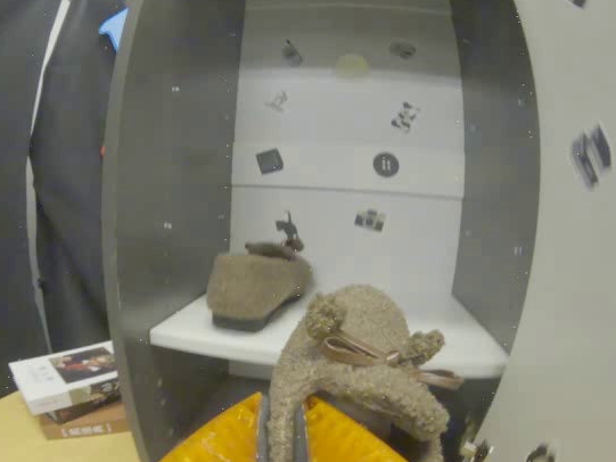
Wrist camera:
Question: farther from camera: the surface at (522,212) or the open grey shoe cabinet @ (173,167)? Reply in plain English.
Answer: The open grey shoe cabinet @ (173,167) is more distant.

